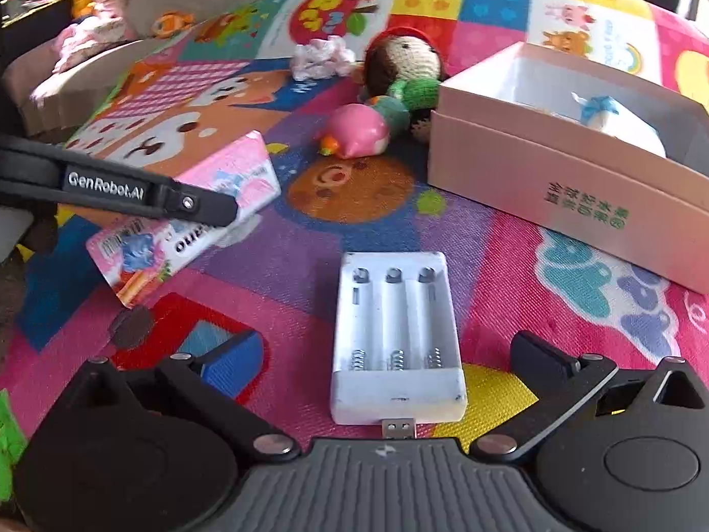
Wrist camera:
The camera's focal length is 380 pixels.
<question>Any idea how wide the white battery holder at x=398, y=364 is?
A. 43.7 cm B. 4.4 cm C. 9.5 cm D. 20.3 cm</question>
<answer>B. 4.4 cm</answer>
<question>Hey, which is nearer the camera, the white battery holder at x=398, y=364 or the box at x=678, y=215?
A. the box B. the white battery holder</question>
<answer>B. the white battery holder</answer>
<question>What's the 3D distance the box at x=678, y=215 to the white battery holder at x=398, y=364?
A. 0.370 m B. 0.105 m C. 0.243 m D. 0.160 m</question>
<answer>D. 0.160 m</answer>
